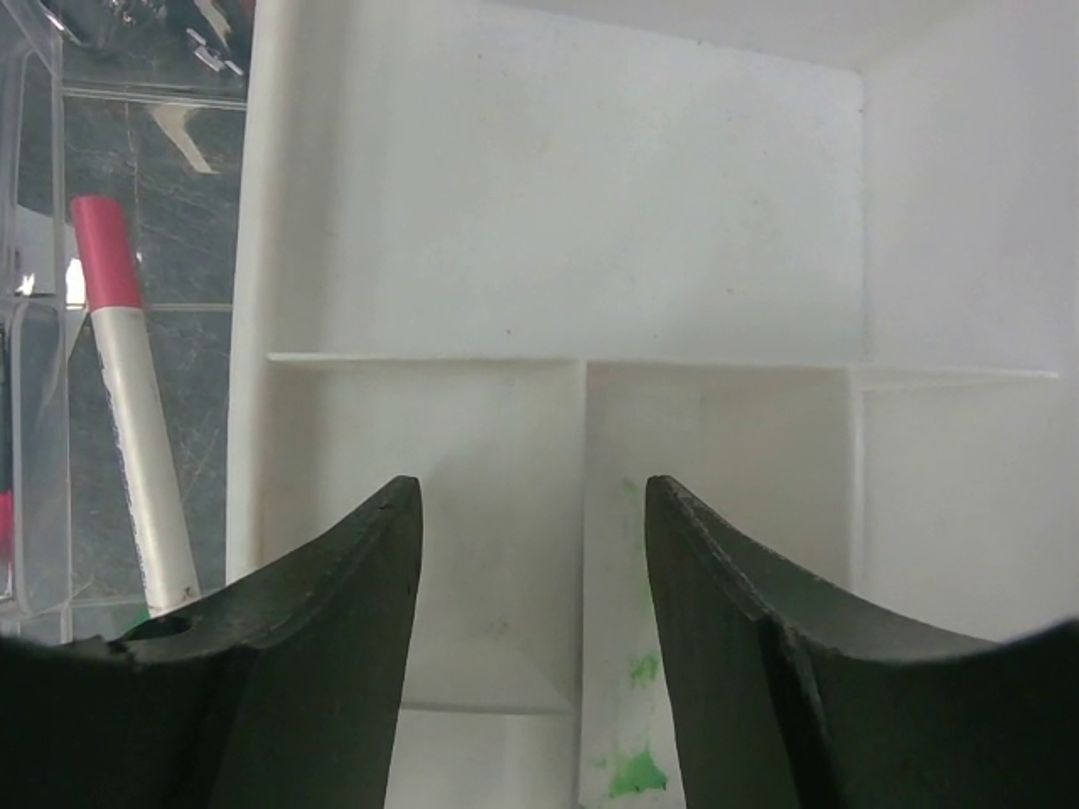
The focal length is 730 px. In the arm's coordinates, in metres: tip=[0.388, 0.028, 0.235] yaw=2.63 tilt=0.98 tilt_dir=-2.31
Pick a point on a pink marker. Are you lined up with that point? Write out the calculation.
Pink marker: pixel (110, 273)
Spot straight below the gripper: (510, 485)
Gap right in the picture ≈ -0.094 m
Gap up in the picture ≈ 0.056 m
Picture right, in the arm's axes = (cos(yaw), sin(yaw)) = (cos(2.63), sin(2.63)) = (-0.872, 0.490)
Picture up, in the arm's axes = (-sin(yaw), cos(yaw)) = (-0.490, -0.872)
Move = gap right × picture right + gap up × picture up = -0.094 × (-0.872, 0.490) + 0.056 × (-0.490, -0.872) = (0.055, -0.095) m
New position = tip + move = (0.388, 0.028) + (0.055, -0.095) = (0.443, -0.067) m
Distance to move = √(0.055² + (-0.095)²) = 0.110 m
Lined up (within 0.02 m)? 0.110 ≥ 0.02, so no
